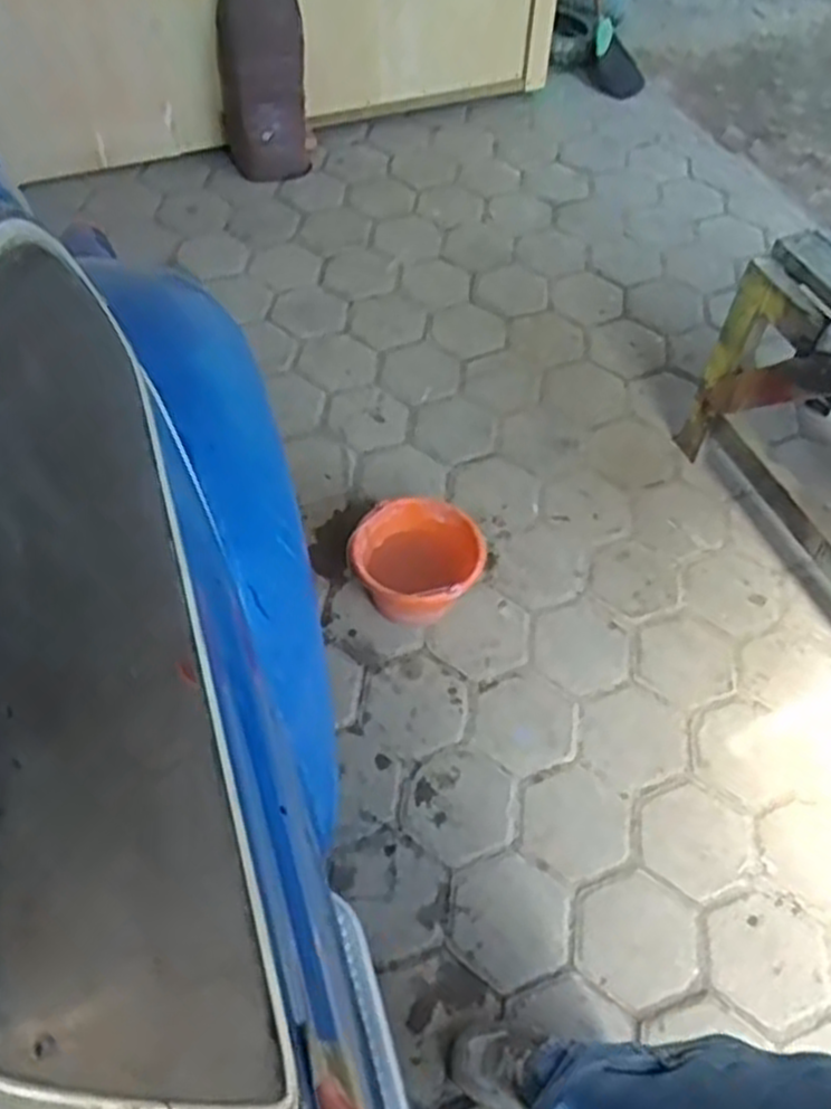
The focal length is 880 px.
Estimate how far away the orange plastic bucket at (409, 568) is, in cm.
172.1
